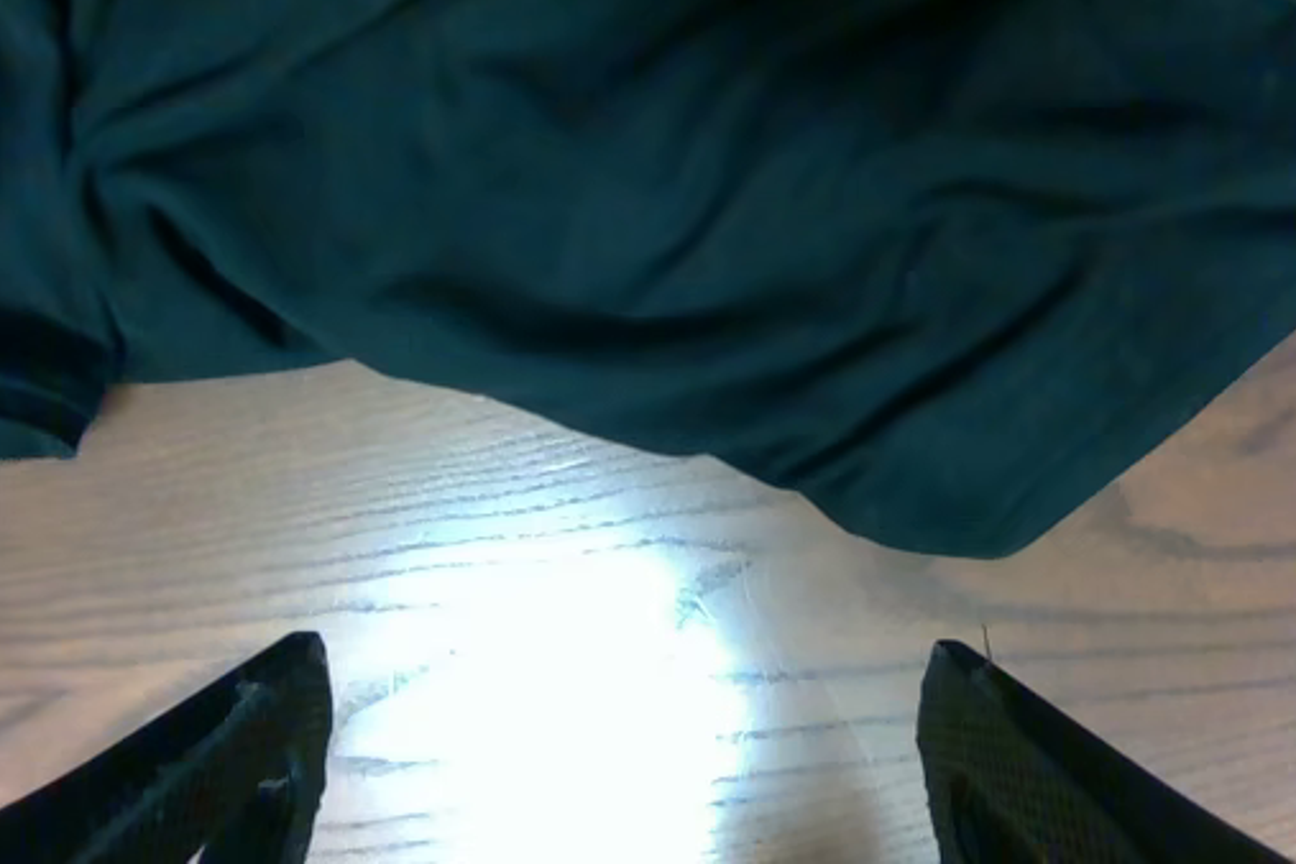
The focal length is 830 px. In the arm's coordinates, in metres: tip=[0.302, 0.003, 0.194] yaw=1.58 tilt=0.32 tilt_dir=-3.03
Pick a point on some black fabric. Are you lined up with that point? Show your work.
Black fabric: pixel (865, 216)
Going straight down, the gripper lands at: (649, 438)
Gap right in the image ≈ 0.074 m
Gap up in the image ≈ 0.078 m
Image right, in the arm's axes = (cos(yaw), sin(yaw)) = (cos(1.58), sin(1.58)) = (-0.009, 1.000)
Image up, in the arm's axes = (-sin(yaw), cos(yaw)) = (-1.000, -0.009)
Move = gap right * image right + gap up * image up = 0.074 * (-0.009, 1.000) + 0.078 * (-1.000, -0.009) = (-0.079, 0.073) m
Goal = tip + move = (0.302, 0.003) + (-0.079, 0.073) = (0.223, 0.076) m
Length of the move = sqrt((-0.079)^2 + 0.073^2) = 0.108 m
Lined up (within 0.02 m)? 0.108 >= 0.02, so no
